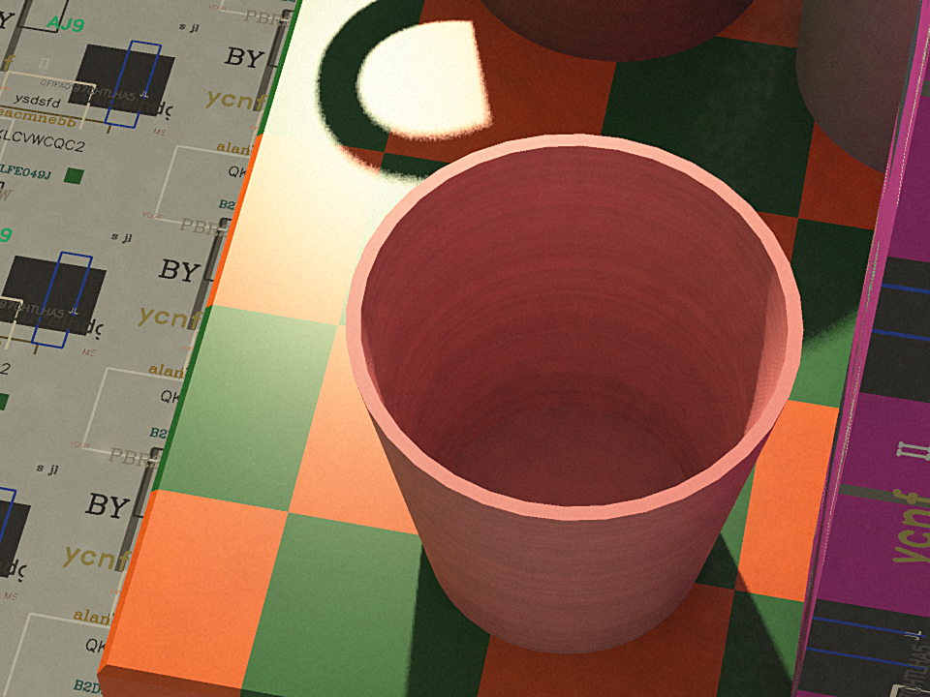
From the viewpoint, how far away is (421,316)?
606 mm

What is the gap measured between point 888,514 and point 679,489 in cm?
5.8

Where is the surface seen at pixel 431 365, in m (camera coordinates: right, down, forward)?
(-0.007, 0.004, 0.618)

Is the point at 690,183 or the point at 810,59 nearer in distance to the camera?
the point at 690,183

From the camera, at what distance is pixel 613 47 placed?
70.6cm

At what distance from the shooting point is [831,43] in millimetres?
672

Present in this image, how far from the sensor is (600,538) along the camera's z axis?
1.818ft

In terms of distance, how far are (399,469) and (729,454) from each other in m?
0.07

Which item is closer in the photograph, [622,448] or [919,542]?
[919,542]

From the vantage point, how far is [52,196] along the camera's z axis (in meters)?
1.75

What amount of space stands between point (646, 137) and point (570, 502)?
0.11 metres

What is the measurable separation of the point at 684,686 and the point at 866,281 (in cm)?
12.8

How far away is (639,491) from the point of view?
2.106 feet

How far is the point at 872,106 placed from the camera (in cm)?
67.5

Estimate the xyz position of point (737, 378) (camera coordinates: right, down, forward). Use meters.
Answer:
(0.058, 0.006, 0.603)

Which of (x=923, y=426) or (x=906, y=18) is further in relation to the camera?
(x=906, y=18)

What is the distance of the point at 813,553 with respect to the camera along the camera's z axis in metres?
0.62

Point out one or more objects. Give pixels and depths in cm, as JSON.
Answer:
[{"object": "cup", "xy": [572, 378], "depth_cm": 64.6}]
